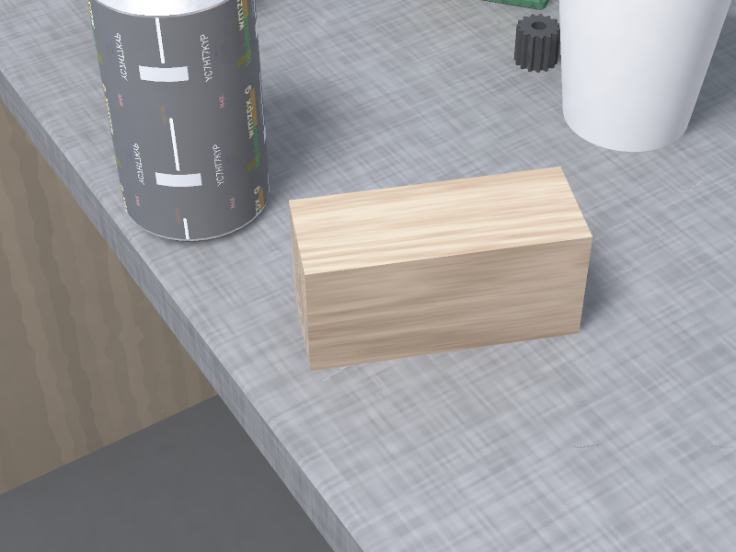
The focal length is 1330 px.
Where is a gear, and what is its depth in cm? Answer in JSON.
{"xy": [537, 42], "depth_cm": 66.4}
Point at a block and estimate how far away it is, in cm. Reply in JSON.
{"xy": [438, 267], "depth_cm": 50.2}
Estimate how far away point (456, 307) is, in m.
0.519
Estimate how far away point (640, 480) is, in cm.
48.8
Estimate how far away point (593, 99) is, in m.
0.612
